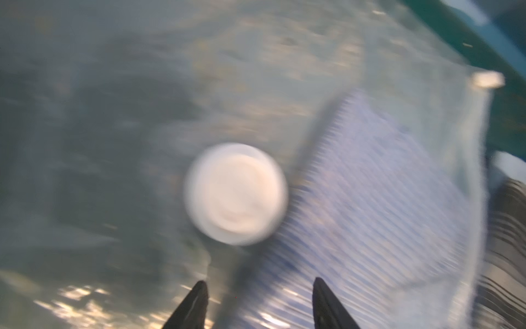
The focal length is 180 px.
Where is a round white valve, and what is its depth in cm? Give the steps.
Location: (236, 194)
Edge pixels: (187, 173), (283, 214)
Size in pixels = √((283 − 187)² + (214 − 173)²) = 104 px
True size ≈ 6.5 cm
Distance = focal length × true size / size in pixels = 180 × 6.5 / 104 = 11.2 cm
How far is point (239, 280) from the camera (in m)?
0.114
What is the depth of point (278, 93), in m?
0.126
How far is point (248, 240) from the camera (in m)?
0.114
